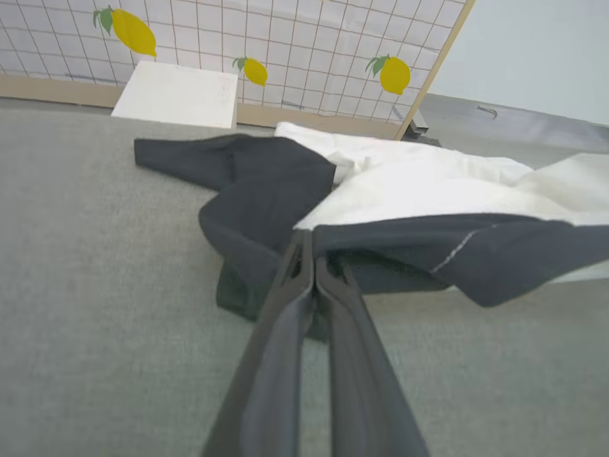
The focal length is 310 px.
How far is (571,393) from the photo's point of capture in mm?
194

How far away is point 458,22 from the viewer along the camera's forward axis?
634 millimetres

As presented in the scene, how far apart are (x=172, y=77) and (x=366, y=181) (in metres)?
0.634

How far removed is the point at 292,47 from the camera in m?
0.660

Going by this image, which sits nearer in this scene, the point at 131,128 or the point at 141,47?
the point at 131,128

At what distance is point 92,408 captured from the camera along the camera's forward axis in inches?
5.63

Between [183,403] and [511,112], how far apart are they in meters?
1.451

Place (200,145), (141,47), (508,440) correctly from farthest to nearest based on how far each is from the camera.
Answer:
(141,47)
(200,145)
(508,440)

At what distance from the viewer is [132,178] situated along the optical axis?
0.223 meters

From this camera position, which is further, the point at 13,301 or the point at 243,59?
the point at 243,59

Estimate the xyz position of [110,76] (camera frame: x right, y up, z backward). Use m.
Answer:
(-0.443, 0.348, -0.680)

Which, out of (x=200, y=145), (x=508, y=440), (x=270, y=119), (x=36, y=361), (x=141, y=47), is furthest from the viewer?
(x=270, y=119)

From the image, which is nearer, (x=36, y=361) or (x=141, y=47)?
(x=36, y=361)

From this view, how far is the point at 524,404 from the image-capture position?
0.606ft

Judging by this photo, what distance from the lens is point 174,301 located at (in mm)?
178

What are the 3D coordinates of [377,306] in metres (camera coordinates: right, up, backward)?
(0.048, -0.050, -0.201)

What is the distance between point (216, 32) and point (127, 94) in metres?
0.222

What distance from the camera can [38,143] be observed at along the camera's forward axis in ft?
0.752

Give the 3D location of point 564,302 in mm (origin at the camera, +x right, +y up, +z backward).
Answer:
(202, -58, -236)

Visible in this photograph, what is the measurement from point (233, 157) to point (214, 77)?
1.779ft

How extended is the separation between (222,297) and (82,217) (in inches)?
4.29

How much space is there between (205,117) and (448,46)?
562 mm

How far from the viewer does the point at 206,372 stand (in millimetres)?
160
